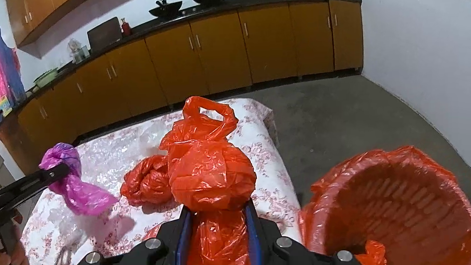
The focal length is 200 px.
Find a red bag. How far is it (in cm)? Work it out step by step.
Location: (145, 185)
Opposite edges: (141, 160), (147, 203)
Apparent size = √((147 - 141)² + (203 - 160)²) = 43 px
Real size ≈ 5.9 cm
Depth = focal length · real size / apparent size = 200 · 5.9 / 43 = 27.4 cm
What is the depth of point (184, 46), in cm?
142.1
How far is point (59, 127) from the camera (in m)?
1.557
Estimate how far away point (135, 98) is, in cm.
165.9
